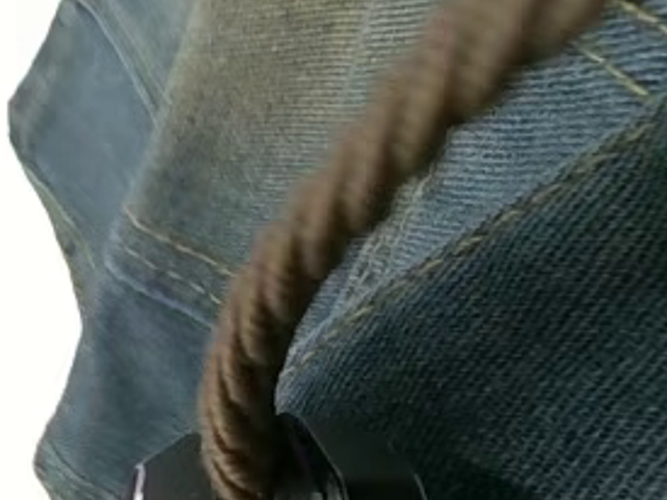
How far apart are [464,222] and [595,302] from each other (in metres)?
0.019

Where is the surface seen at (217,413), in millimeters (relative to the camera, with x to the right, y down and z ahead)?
(-9, 13, 75)

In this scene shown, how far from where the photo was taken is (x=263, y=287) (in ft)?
0.242

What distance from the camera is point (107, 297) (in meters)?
0.185

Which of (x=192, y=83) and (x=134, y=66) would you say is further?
(x=134, y=66)

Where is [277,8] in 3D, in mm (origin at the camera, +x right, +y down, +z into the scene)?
(-10, -40, 164)

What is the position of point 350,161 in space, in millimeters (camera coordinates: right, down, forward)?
(1, -6, 72)

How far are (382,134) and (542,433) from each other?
0.124 ft

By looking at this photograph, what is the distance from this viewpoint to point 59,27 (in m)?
0.312

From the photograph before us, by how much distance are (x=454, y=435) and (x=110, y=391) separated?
0.339 feet

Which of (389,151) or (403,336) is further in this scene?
(403,336)

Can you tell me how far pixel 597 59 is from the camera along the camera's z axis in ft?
0.311

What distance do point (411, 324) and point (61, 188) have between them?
0.709ft

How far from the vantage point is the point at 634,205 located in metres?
0.087

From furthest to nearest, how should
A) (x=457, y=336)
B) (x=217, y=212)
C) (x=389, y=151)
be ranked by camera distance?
(x=217, y=212) > (x=457, y=336) > (x=389, y=151)

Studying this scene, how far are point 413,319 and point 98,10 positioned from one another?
212 millimetres

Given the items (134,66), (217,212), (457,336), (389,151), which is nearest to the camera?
(389,151)

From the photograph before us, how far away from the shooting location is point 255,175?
6.52 inches

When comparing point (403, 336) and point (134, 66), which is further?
point (134, 66)

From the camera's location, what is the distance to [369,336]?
10.5cm

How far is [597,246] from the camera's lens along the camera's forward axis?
3.53 inches

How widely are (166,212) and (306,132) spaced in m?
0.034

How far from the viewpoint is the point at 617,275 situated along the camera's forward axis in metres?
0.089
